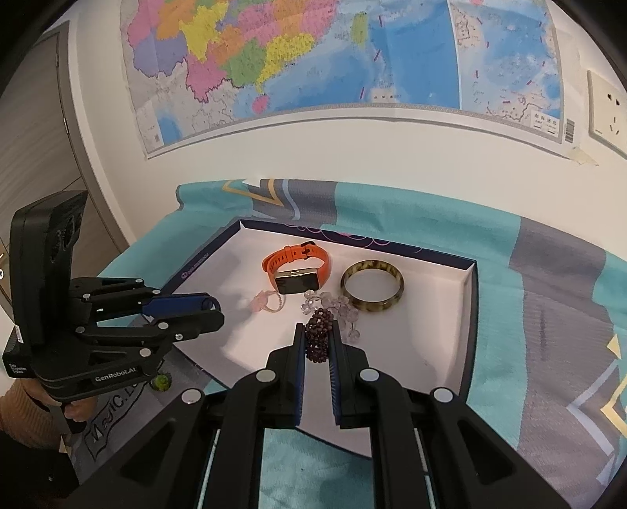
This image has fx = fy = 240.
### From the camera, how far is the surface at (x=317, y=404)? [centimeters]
15.5 centimeters.

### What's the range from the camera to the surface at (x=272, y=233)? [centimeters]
30.4 centimeters.

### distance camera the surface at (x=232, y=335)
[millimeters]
211 millimeters.

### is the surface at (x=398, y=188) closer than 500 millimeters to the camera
Yes.

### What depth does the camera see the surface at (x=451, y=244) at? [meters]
0.269 meters.

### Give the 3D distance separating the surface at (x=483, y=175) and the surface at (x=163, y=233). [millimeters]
549 millimeters.

